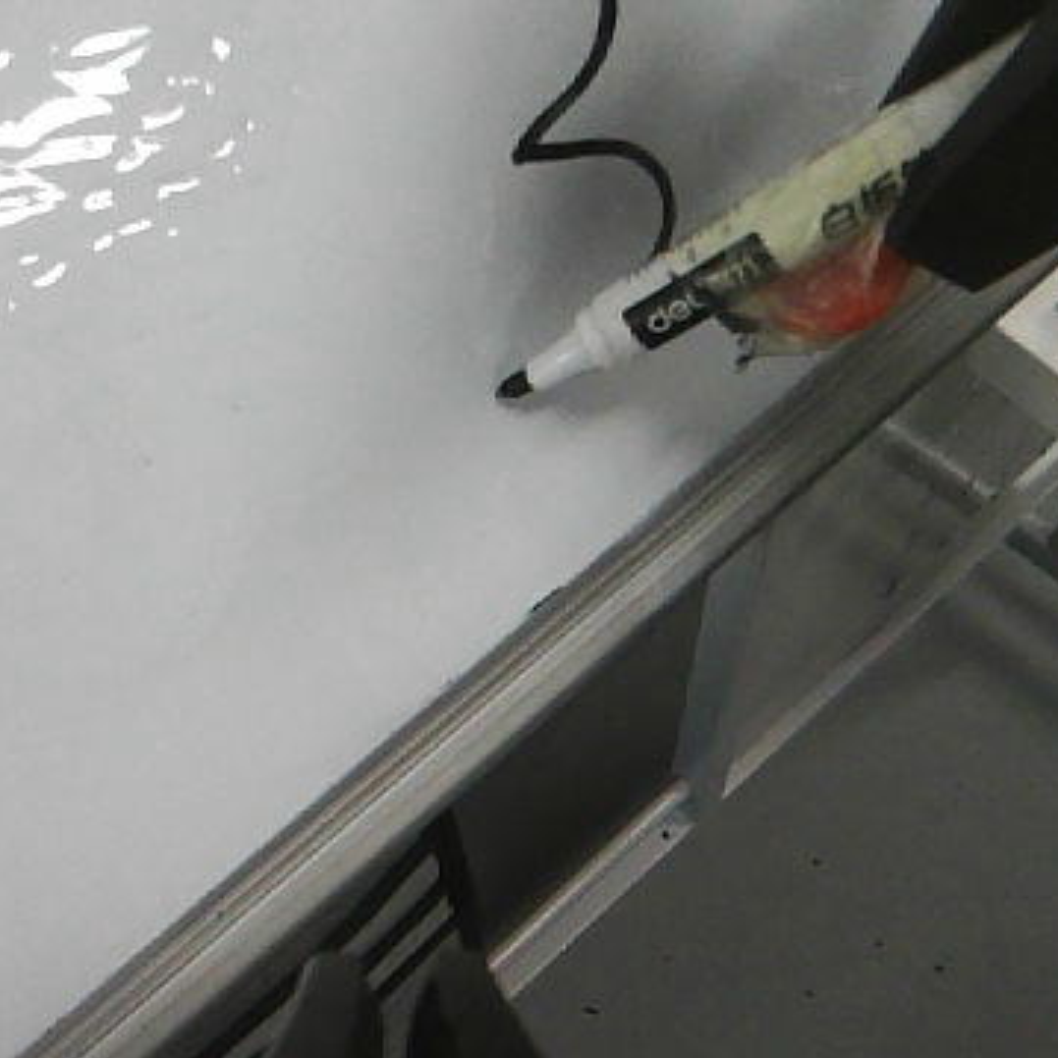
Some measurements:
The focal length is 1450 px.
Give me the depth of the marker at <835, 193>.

I'd estimate 23.2 centimeters.

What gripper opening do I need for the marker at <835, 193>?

Somewhere near 1.4 centimeters.

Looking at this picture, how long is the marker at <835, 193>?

Around 9.0 centimeters long.

